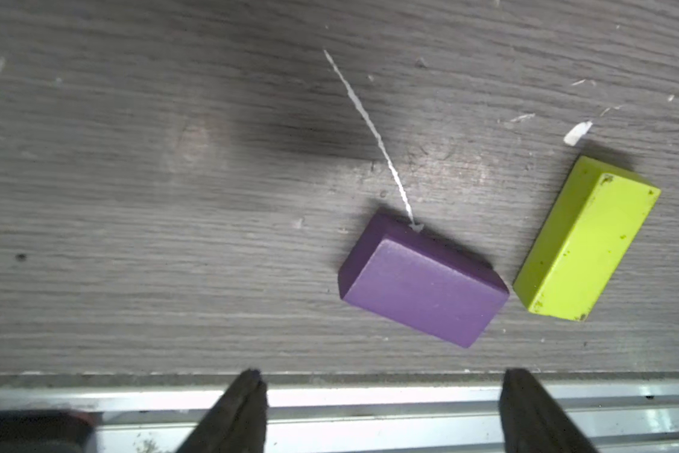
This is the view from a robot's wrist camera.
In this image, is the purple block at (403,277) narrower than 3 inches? yes
